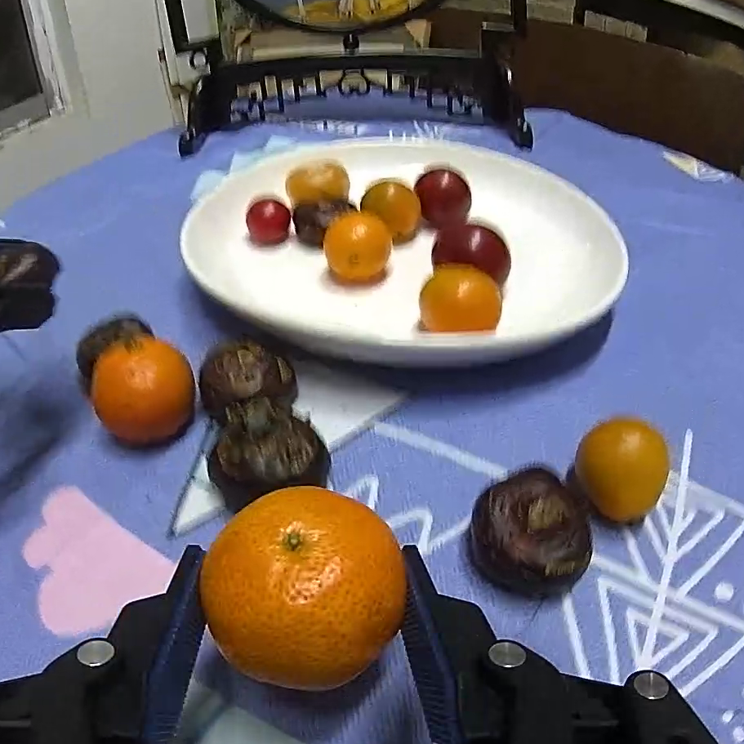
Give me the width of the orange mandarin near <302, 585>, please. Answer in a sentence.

I'd say 43 mm.

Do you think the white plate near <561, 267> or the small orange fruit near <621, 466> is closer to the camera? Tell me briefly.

The small orange fruit.

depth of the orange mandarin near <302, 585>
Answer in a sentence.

It's about 91 mm away.

